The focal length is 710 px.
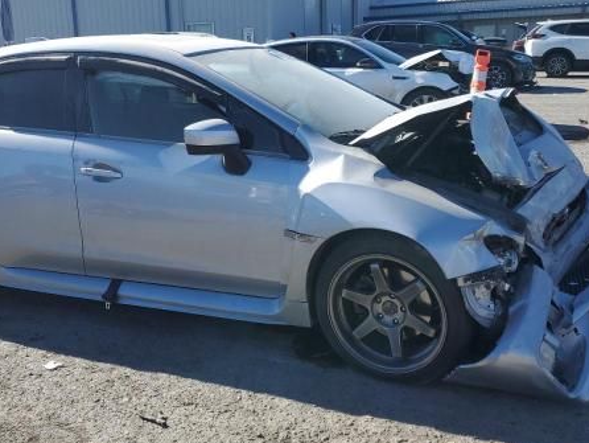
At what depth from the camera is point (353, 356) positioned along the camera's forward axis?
350 centimetres

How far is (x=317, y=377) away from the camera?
351 cm

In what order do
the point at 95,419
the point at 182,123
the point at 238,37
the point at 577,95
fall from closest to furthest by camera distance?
the point at 95,419 < the point at 182,123 < the point at 577,95 < the point at 238,37

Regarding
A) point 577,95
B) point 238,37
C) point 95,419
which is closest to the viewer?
point 95,419

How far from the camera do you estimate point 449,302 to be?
318 cm

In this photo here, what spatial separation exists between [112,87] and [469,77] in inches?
428

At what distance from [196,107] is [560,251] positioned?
79.9 inches

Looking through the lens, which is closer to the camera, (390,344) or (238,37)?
(390,344)

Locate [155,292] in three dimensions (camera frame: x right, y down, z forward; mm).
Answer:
(-763, 391, 3854)

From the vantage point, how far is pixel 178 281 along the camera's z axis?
3.82 metres

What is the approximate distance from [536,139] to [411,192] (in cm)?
147

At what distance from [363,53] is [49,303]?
8384mm

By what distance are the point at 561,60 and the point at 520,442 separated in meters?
21.9

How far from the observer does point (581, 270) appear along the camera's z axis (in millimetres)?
3910

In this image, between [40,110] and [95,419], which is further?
[40,110]

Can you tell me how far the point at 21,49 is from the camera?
14.0 feet

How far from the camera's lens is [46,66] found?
412 centimetres

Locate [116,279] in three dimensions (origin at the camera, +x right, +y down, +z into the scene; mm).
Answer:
(-1008, 330, 3979)

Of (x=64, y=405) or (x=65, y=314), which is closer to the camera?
(x=64, y=405)

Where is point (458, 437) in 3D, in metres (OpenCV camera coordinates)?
(0.68, 0.90, 3.03)

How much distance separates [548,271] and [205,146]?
175cm

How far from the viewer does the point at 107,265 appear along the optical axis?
3938 mm

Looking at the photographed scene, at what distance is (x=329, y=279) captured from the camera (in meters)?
3.44
